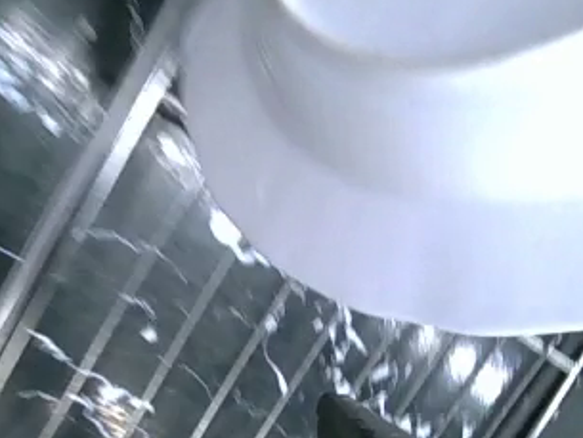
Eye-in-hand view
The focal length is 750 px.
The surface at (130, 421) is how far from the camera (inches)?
12.5in.
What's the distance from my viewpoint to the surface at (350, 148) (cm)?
19.4cm.
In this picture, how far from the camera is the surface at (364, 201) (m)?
0.200m.
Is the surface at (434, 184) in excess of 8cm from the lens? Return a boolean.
True
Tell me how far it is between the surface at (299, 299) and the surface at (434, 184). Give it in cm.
17.1cm.
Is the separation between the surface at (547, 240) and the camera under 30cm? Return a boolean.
True
